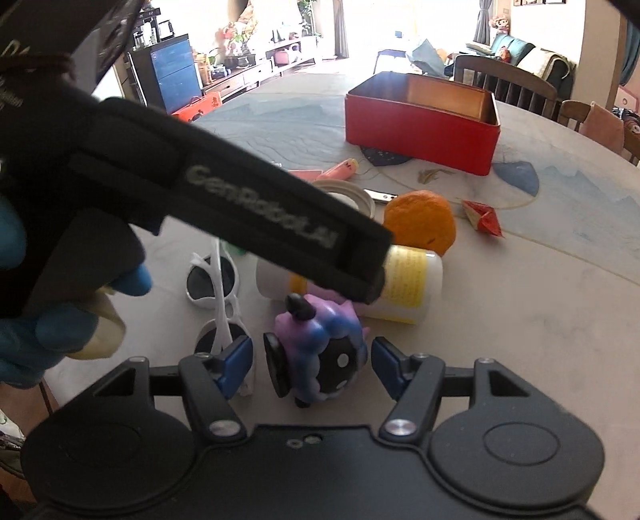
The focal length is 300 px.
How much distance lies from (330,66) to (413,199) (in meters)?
4.402

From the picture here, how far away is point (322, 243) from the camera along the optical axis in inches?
2.57

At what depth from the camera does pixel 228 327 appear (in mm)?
160

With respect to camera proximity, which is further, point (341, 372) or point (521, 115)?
point (521, 115)

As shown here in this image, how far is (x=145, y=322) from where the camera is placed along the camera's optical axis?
19.5 cm

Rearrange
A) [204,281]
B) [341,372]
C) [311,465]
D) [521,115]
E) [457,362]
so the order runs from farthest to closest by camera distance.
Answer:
[521,115]
[204,281]
[457,362]
[341,372]
[311,465]

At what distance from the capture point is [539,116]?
0.435 meters

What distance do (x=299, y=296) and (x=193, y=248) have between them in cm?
15.2

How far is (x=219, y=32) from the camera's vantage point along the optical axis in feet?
7.218

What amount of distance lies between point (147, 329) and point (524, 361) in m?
0.263

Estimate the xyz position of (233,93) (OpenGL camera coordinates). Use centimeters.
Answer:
(-76.8, 170.3, -237.3)

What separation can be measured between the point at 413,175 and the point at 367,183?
0.171ft

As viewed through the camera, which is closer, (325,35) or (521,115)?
(521,115)

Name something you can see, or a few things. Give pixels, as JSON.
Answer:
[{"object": "white-framed sunglasses", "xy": [213, 301]}]

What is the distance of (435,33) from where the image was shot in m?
3.027

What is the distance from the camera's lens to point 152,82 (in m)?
1.569

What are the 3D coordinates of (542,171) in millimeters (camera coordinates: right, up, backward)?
(302, 136, -293)

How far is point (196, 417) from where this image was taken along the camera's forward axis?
0.195ft
